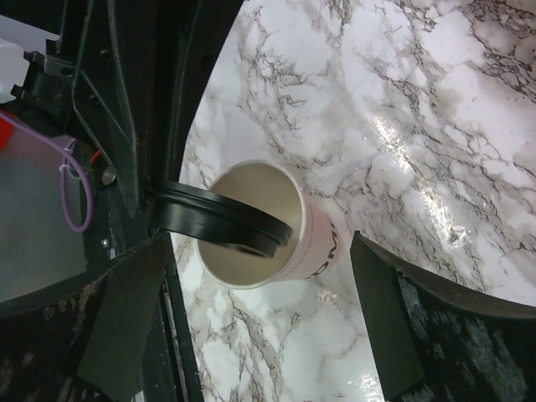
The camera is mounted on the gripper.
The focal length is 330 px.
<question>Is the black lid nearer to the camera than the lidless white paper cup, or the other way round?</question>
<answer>black lid</answer>
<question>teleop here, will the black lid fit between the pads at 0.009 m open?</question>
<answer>No.</answer>
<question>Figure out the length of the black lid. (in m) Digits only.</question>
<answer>0.070</answer>
